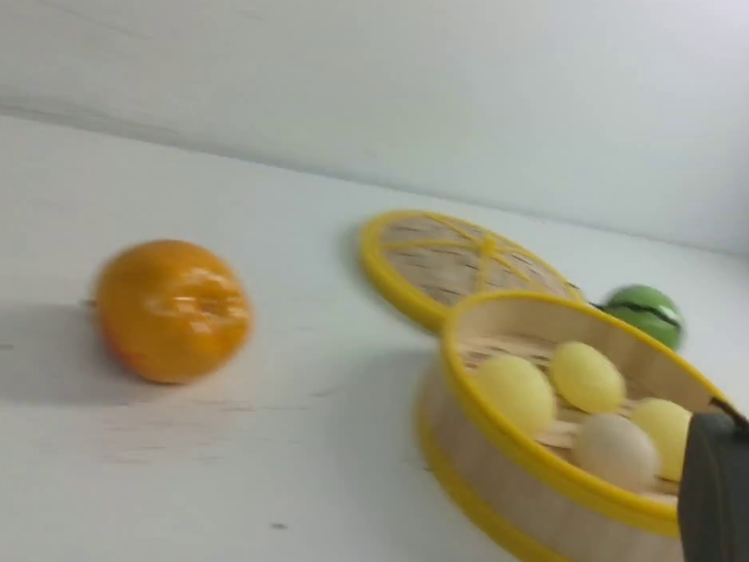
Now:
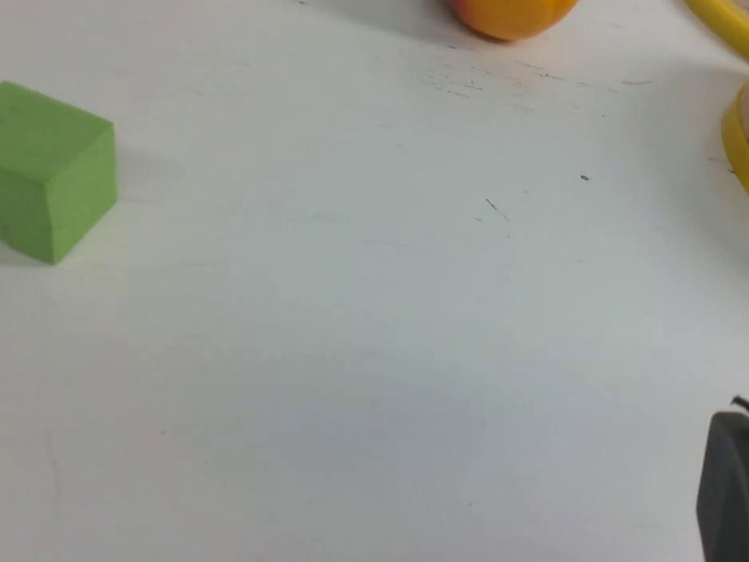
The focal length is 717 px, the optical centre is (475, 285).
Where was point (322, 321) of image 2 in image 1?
out of view
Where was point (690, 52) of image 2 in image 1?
[379, 338]
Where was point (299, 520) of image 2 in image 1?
out of view
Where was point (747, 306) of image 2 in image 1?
out of view
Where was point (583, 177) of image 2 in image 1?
[275, 526]
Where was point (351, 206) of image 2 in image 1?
out of view
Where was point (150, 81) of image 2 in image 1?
out of view
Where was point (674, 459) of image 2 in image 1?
out of view
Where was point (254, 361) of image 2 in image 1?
out of view
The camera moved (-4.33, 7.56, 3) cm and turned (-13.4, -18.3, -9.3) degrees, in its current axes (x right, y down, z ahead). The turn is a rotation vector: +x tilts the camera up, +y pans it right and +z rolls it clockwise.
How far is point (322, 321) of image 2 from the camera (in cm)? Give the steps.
Match in image 1: out of view, so can't triangulate
Estimated depth ≈ 23.5 cm
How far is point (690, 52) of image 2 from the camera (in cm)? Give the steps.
Match in image 1: (379, 338)
Lens distortion: small
Corrected for the turn = (379, 338) rotated by (13.4, 18.3, 9.3) degrees = (617, 171)
Shift in y = 171 − 52 = 119 px
Pixels from centre = 171 − 285 = -114 px
Depth = (focal length × move down − pixels from centre × move ahead) ÷ shift = (717 × 7.56 − (-114) × 3) ÷ 119 = (5420.52 − (-342)) ÷ 119 = 5762.52 ÷ 119 = 48.4 cm
